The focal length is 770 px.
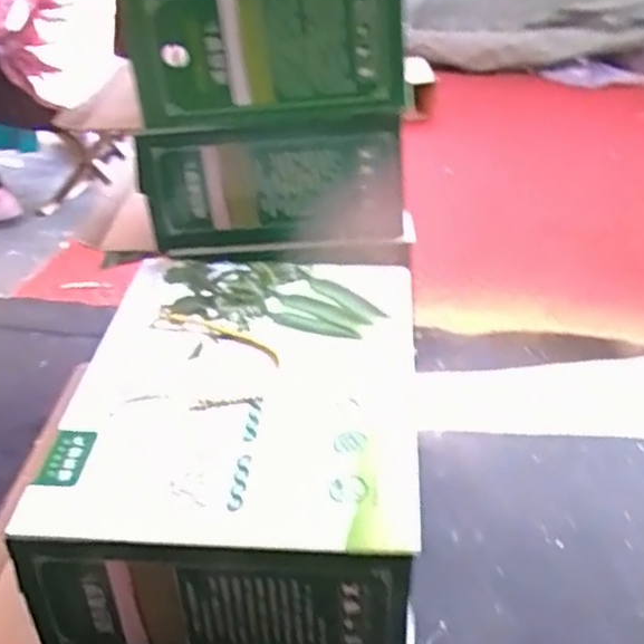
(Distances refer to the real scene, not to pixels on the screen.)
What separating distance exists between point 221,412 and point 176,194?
0.302m

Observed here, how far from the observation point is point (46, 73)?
5.418ft

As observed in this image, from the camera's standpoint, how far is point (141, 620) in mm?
554

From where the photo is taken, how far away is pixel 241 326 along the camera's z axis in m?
0.713

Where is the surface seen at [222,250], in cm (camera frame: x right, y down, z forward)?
(-10.9, -7.8, 83.4)

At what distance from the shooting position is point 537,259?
2.078 meters

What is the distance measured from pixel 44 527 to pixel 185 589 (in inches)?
4.11

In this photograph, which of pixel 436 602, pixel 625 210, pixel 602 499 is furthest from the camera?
pixel 625 210

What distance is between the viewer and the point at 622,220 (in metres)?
2.223

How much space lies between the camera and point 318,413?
61.0cm

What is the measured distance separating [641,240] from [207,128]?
166.5cm

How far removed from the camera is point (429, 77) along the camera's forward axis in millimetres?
2476

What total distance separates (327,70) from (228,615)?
509mm

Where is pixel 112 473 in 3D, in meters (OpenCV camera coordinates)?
(-0.152, 0.110, 0.560)

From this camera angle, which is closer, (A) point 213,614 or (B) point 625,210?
(A) point 213,614

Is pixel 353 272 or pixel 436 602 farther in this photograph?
pixel 436 602

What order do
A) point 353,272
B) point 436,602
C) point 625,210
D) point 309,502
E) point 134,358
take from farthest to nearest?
point 625,210
point 436,602
point 353,272
point 134,358
point 309,502

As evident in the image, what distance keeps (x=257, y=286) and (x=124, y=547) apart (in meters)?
0.327

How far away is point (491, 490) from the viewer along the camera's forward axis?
1.092 metres

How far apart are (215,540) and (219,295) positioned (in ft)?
0.998

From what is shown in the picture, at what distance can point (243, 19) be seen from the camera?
28.73 inches

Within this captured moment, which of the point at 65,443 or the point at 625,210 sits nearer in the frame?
the point at 65,443

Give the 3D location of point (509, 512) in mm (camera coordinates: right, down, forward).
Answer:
(253, 257, 1058)
